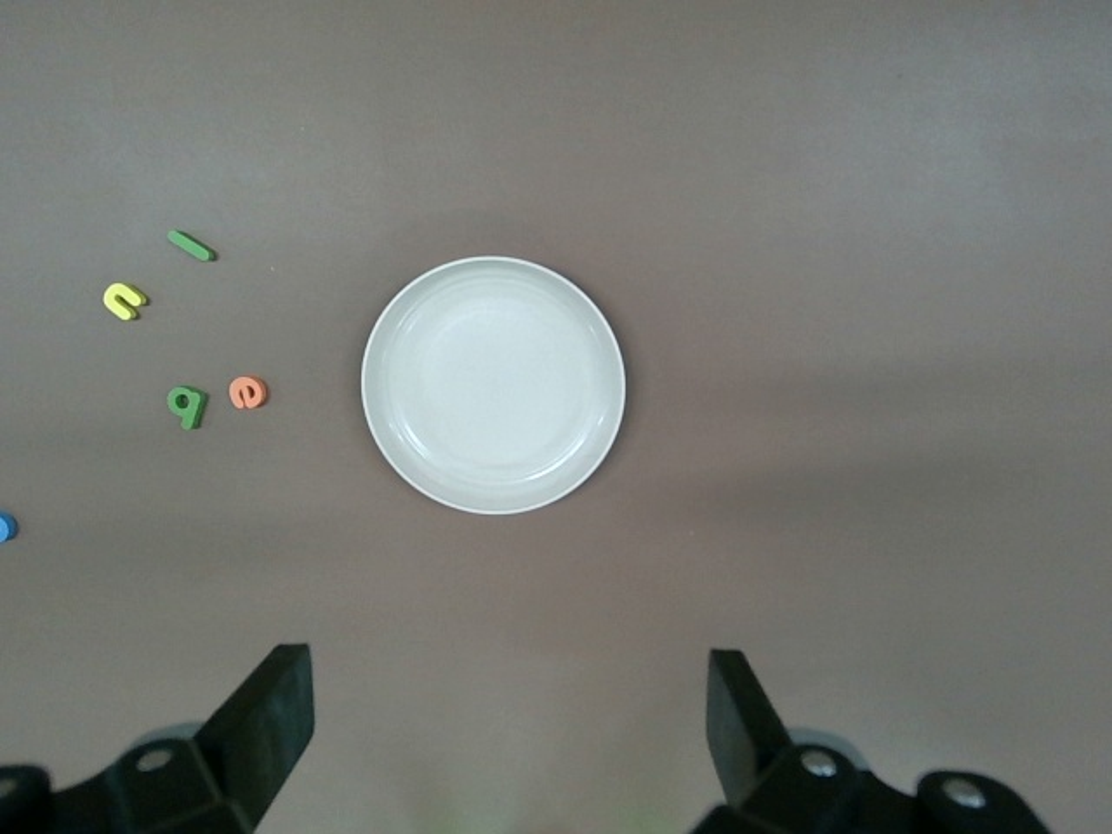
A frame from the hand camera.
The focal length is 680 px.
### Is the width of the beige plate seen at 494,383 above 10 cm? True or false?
True

